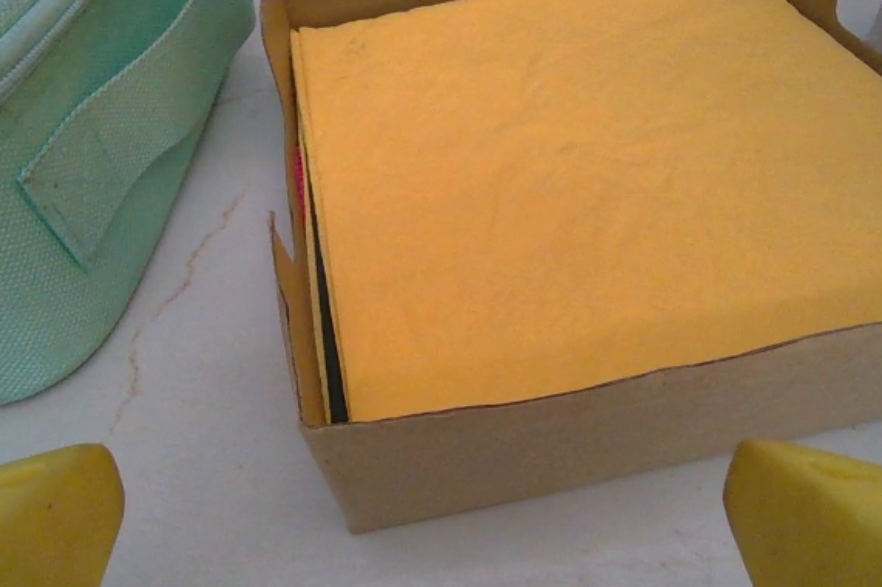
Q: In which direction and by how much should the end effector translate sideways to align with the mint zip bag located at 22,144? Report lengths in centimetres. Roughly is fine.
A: Left: 10 cm.
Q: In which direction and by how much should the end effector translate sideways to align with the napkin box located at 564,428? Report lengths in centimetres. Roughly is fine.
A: Right: 3 cm.
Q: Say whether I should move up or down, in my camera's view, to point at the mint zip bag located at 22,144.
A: Up.
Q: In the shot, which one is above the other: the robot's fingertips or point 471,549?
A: The robot's fingertips.
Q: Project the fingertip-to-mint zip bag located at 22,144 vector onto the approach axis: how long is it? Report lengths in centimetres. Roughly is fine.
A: About 8 cm.
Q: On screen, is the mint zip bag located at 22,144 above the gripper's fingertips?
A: Yes.
